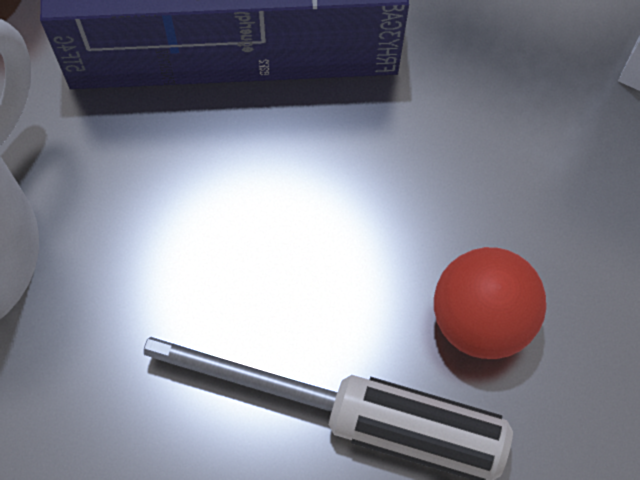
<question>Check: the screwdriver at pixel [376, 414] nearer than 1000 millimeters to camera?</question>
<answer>Yep.</answer>
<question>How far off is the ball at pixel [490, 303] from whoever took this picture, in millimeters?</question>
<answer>The distance between the lens and the ball at pixel [490, 303] is 420 millimeters.</answer>
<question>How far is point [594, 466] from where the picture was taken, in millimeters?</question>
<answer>In camera coordinates, point [594, 466] has a depth of 442 millimeters.</answer>
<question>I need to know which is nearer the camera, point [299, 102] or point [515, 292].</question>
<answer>Of point [515, 292] and point [299, 102], the one nearer the lens is point [515, 292].</answer>
